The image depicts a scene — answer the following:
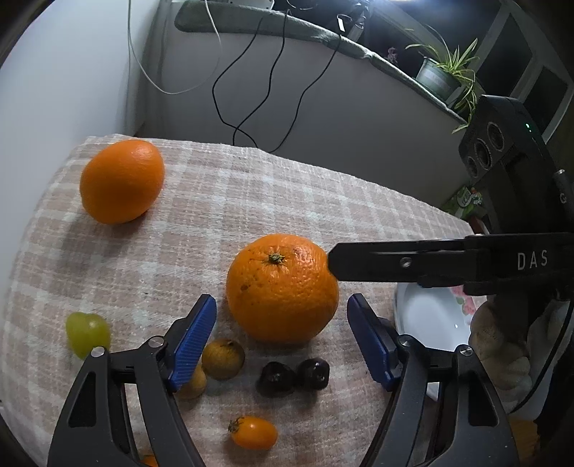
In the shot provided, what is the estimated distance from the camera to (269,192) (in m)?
0.234

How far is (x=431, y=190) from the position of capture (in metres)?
0.755

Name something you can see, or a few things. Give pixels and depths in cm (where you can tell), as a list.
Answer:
- big orange [282, 287]: 11.4 cm
- small tomato [253, 433]
- green grape [86, 333]
- counter [250, 200]: 21.9 cm

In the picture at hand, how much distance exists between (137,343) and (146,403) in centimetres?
9.3

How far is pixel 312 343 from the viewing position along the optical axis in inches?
6.23

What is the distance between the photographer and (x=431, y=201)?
814 millimetres

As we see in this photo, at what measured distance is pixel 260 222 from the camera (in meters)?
0.208

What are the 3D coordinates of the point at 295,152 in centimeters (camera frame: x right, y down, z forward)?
(3.8, -24.2, 58.7)

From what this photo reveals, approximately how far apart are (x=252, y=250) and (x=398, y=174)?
0.727 meters

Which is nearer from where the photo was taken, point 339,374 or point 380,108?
point 339,374

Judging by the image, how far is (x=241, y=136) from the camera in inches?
19.90

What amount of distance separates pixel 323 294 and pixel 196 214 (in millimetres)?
133

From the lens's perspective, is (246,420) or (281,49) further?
(281,49)

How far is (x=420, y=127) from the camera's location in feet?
1.663

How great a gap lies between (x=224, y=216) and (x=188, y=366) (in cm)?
14.4

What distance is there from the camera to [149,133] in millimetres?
460

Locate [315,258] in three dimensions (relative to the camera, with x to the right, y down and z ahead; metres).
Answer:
(0.020, 0.012, 0.128)

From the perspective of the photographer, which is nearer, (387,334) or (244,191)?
(387,334)
